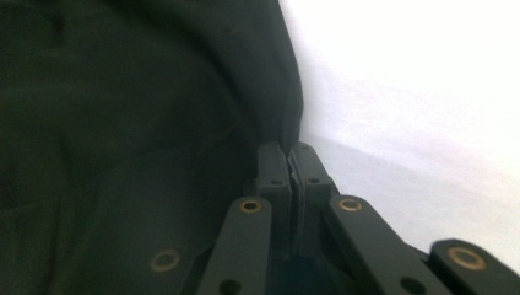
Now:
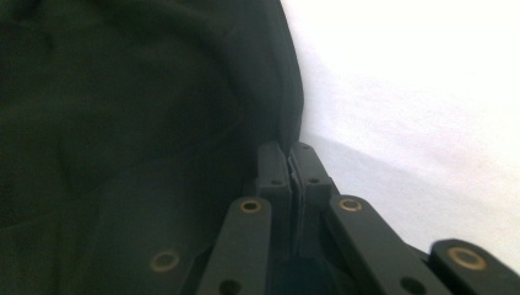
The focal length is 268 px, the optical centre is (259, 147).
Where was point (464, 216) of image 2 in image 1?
[407, 165]
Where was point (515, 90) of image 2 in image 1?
[445, 51]
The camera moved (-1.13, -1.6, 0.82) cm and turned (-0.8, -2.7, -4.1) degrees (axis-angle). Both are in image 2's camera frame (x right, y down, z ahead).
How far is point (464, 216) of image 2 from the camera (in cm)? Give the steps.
Same point in image 1: (407, 165)
Lens distortion: small
Without the rotation = (407, 165) rotated by (0.8, 2.7, 4.1) degrees = (422, 173)
Disparity in y = 173 - 216 = -43 px
Pixels from centre = 173 - 147 = 26 px
Depth = (focal length * move down - pixels from centre * move ahead) / disparity = (268 * (-1.6) - 26 * 0.82) / (-43) = (-428.8 - 21.32) / (-43) = -450.12 / (-43) = 10.5 cm
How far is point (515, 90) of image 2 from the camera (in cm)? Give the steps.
Same point in image 1: (445, 51)
Lens distortion: small
Without the rotation = (445, 51) rotated by (0.8, 2.7, 4.1) degrees = (472, 58)
Disparity in x = 472 - 515 = -43 px
Pixels from centre = 472 - 259 = 213 px
Depth = (focal length * move right - pixels from centre * move ahead) / disparity = (268 * (-1.13) - 213 * 0.82) / (-43) = (-302.84 - 174.66) / (-43) = -477.5 / (-43) = 11.1 cm
